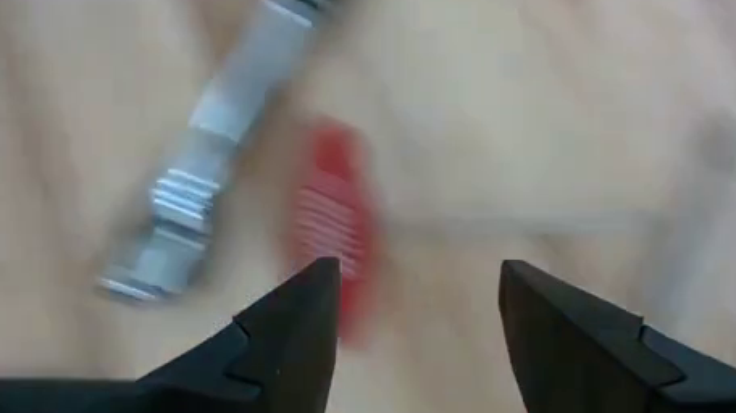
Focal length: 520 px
**how far forward must the claw go to be level with the metal shaft seen at 215,175
[cm]**
8.1cm

**What's the lateral misalignment of the red handle seen at 333,221 relative to the jaws in cm?**
left: 2.5cm

**Looking down from my wrist, is the metal shaft seen at 215,175 off to my left?**
yes

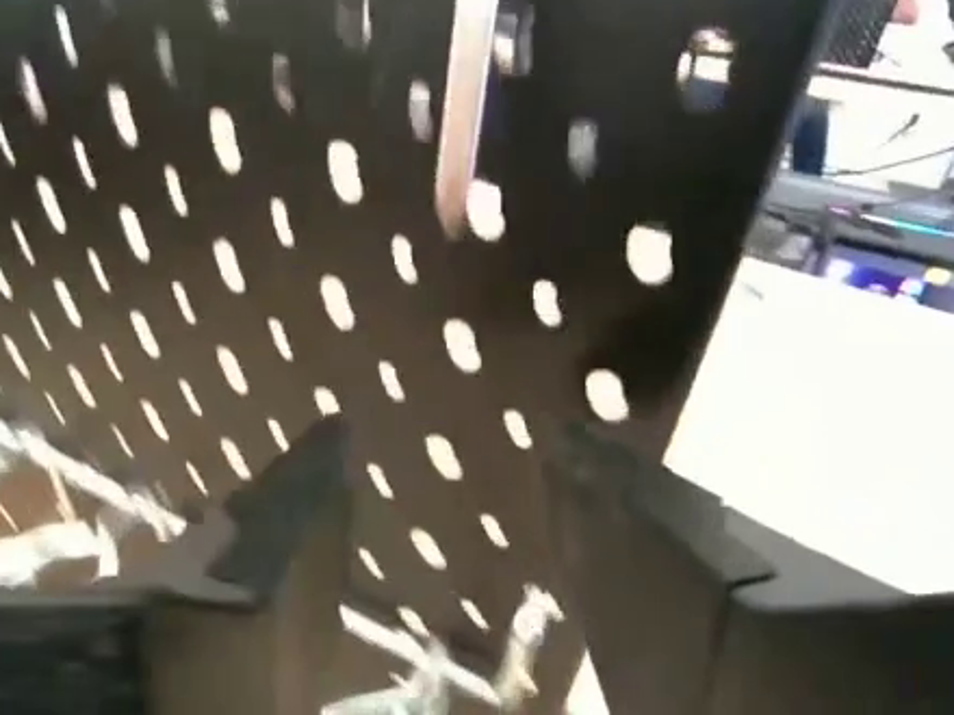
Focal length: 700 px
**how far forward must the claw go to be level with the thin silvery shaft seen at 469,85
[cm]**
0.6cm

**What's the lateral misalignment of the black perforated metal peg board seen at 183,217 relative to the jaws in cm?**
left: 5.0cm

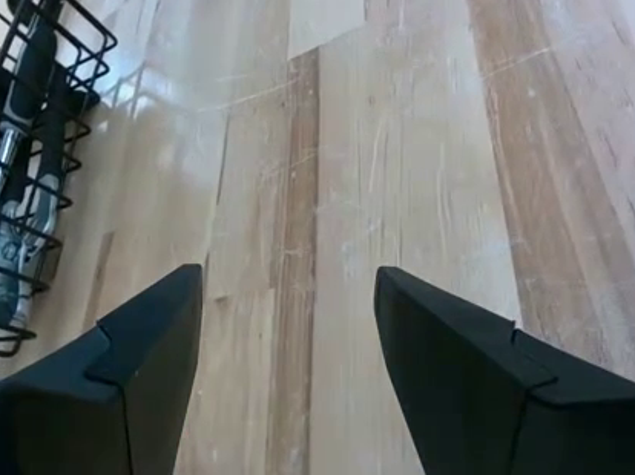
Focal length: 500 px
**how far forward must the claw go to be level with the basket seen at 2,230
[cm]**
18.9cm

**What's the lateral misalignment of the basket seen at 2,230 relative to the jaws in cm?**
left: 16.4cm

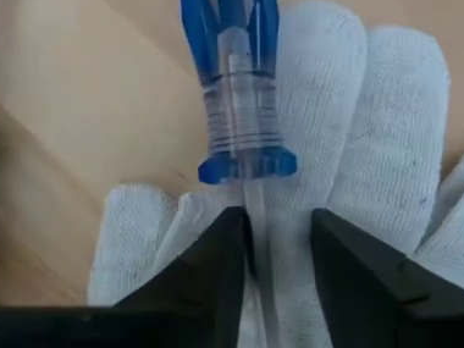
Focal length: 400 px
**What's the lateral misalignment of the white glove seen at 420,219 relative to the jaws in cm?**
right: 3.6cm

